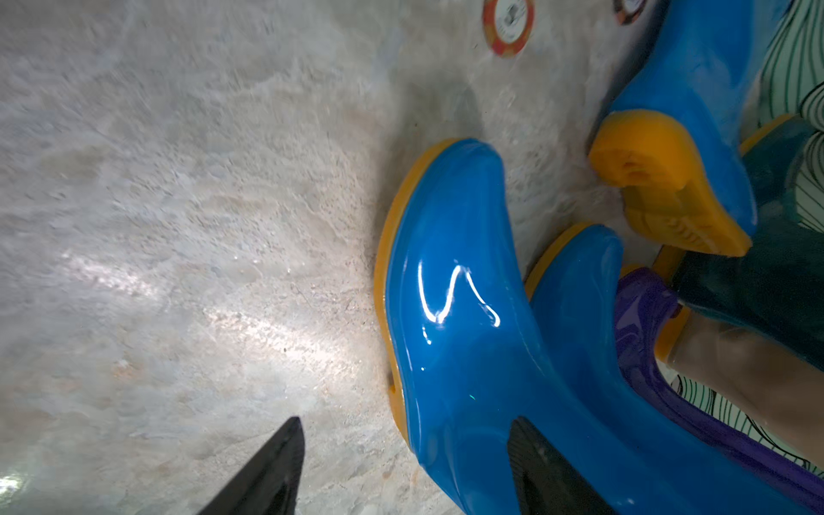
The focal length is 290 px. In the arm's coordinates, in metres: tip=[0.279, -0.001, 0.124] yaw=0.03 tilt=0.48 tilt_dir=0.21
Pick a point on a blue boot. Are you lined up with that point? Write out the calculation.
Blue boot: pixel (665, 147)
Spot straight below the gripper: (327, 284)
Gap right in the picture ≈ 0.237 m
Gap up in the picture ≈ 0.075 m
Picture right, in the arm's axes = (cos(yaw), sin(yaw)) = (cos(0.03), sin(0.03)) = (1.000, 0.030)
Picture up, in the arm's axes = (-sin(yaw), cos(yaw)) = (-0.030, 1.000)
Move = gap right · picture right + gap up · picture up = 0.237 · (1.000, 0.030) + 0.075 · (-0.030, 1.000) = (0.235, 0.082) m
Goal = tip + move = (0.279, -0.001) + (0.235, 0.082) = (0.514, 0.081) m
Length of the move = √(0.235² + 0.082²) = 0.249 m
Lined up (within 0.02 m)? 0.249 ≥ 0.02, so no
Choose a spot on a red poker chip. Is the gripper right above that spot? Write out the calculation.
Red poker chip: pixel (507, 31)
Spot straight below the gripper: (327, 284)
Gap right in the picture ≈ 0.127 m
Gap up in the picture ≈ 0.140 m
Picture right, in the arm's axes = (cos(yaw), sin(yaw)) = (cos(0.03), sin(0.03)) = (1.000, 0.030)
Picture up, in the arm's axes = (-sin(yaw), cos(yaw)) = (-0.030, 1.000)
Move = gap right · picture right + gap up · picture up = 0.127 · (1.000, 0.030) + 0.140 · (-0.030, 1.000) = (0.123, 0.144) m
Goal = tip + move = (0.279, -0.001) + (0.123, 0.144) = (0.402, 0.143) m
Length of the move = √(0.123² + 0.144²) = 0.189 m
Lined up (within 0.02 m)? 0.189 ≥ 0.02, so no
